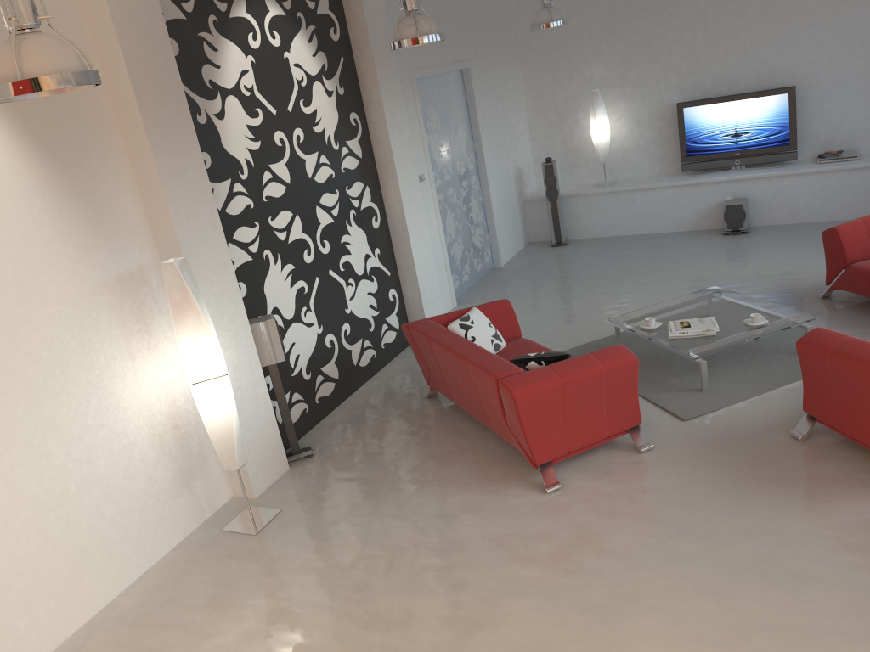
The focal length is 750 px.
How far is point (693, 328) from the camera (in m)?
5.81
